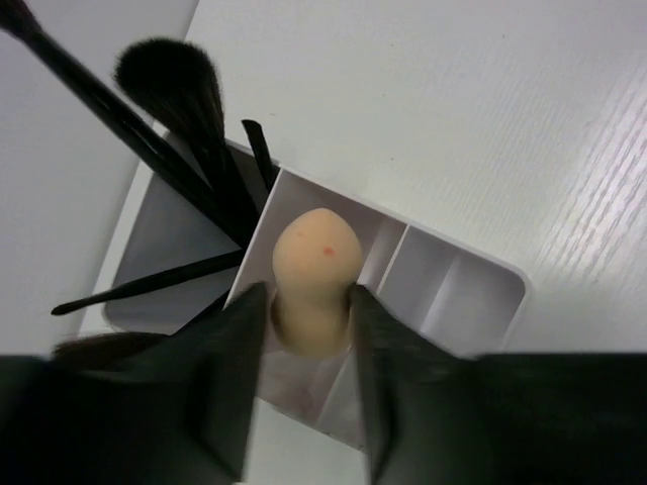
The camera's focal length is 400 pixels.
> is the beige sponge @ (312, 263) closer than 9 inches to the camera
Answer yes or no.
yes
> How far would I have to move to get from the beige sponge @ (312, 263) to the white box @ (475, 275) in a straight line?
Roughly 5.0 inches.
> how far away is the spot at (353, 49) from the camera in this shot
The spot at (353, 49) sits about 11.1 inches away.
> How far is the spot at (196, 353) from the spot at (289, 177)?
My estimate is 3.7 inches.
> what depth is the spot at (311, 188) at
Somewhere near 6.7 inches.
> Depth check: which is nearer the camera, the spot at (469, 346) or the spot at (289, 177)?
The spot at (289, 177), it seems.
